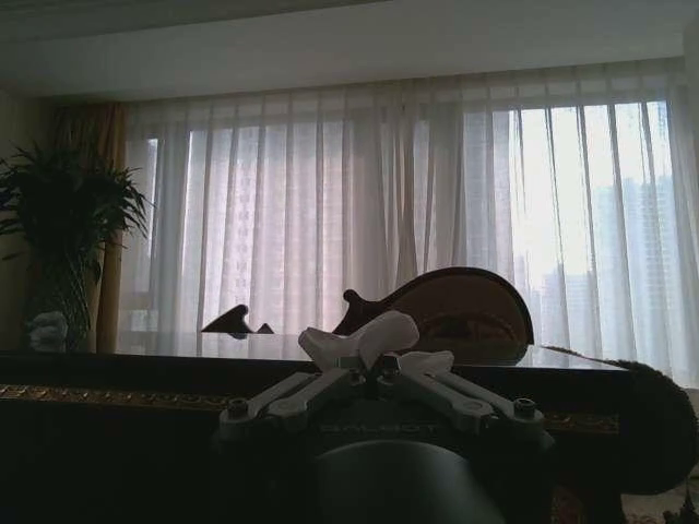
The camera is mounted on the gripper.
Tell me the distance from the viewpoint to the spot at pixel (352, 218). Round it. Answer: 2.7 m
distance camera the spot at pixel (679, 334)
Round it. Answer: 2.3 m
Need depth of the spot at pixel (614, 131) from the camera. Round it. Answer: 2.5 m
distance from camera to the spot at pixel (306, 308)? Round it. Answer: 2.6 m
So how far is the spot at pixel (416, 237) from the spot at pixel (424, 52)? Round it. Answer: 1.0 m
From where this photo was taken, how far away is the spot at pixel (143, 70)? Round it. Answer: 2.5 m
